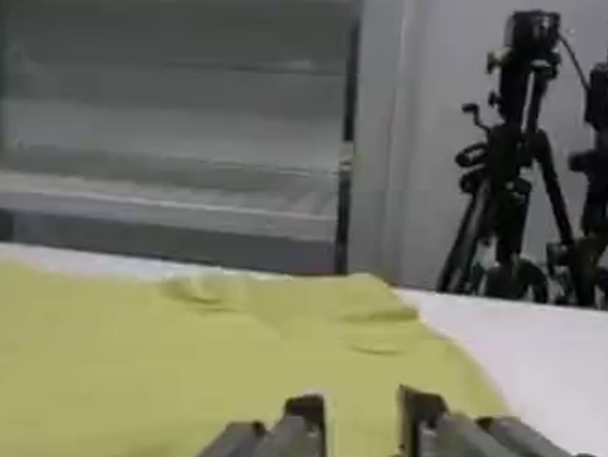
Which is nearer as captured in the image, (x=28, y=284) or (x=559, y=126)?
(x=28, y=284)

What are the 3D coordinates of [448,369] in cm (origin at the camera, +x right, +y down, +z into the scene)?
(9.0, 8.7, 36.9)

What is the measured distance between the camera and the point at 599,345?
41.1 cm

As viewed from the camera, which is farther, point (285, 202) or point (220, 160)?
point (220, 160)

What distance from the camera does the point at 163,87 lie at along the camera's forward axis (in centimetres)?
137.2

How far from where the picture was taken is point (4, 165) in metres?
1.307

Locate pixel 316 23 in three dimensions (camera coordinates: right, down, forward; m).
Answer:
(0.029, -0.406, 1.257)

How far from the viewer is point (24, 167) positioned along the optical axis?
128.8 cm

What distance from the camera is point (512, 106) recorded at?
0.970m

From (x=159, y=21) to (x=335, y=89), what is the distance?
402 millimetres

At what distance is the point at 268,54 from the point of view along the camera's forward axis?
129.7cm

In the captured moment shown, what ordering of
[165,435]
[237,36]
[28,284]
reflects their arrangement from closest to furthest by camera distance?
[165,435] < [28,284] < [237,36]

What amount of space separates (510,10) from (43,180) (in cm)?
101.8

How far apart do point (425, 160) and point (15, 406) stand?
1185 mm

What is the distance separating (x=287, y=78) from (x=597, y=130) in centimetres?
62.2

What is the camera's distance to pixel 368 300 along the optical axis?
46.6 cm

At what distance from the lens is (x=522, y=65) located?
0.911 m

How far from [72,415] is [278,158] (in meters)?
1.052

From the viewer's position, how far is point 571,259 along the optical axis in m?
0.987

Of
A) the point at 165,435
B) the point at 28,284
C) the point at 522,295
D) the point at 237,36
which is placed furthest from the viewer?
the point at 237,36

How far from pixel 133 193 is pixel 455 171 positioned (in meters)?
0.707

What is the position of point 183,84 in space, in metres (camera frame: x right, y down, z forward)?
(-0.253, -0.304, 1.358)
